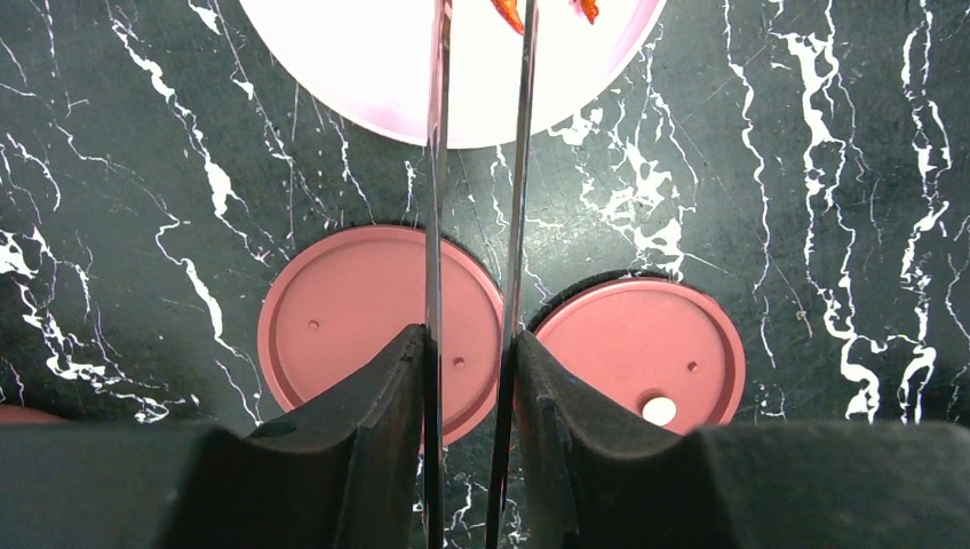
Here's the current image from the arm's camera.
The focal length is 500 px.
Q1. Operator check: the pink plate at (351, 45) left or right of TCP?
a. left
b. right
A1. a.

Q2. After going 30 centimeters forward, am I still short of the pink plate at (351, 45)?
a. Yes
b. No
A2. b.

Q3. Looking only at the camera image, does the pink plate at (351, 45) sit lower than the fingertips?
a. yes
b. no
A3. b.

